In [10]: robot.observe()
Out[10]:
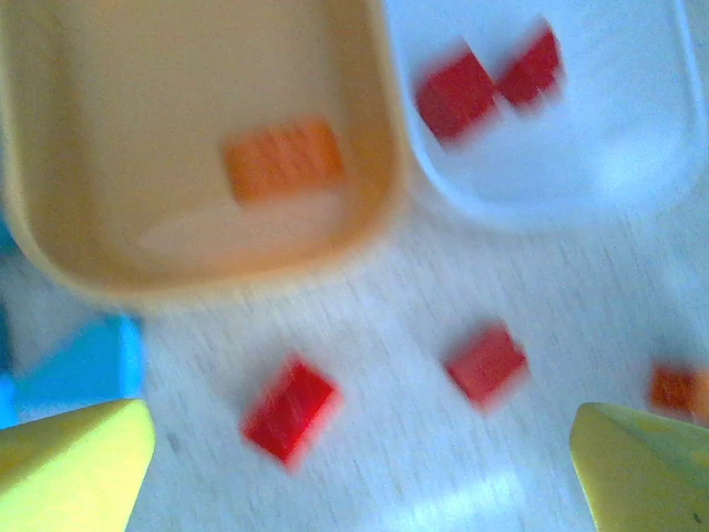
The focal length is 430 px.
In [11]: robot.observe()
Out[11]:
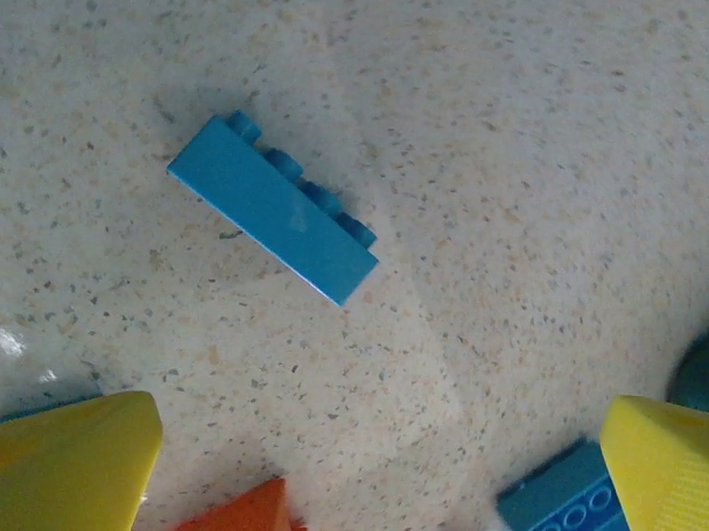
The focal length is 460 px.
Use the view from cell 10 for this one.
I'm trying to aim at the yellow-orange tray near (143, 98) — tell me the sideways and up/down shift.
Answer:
0.120 m to the left, then 0.048 m up
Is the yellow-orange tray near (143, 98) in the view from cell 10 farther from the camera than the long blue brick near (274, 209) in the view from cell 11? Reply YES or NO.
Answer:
YES
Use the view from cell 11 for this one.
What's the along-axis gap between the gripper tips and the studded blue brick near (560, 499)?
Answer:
About 0.071 m
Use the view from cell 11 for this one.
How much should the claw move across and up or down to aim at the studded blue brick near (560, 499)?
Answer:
0.087 m to the right, then 0.130 m down
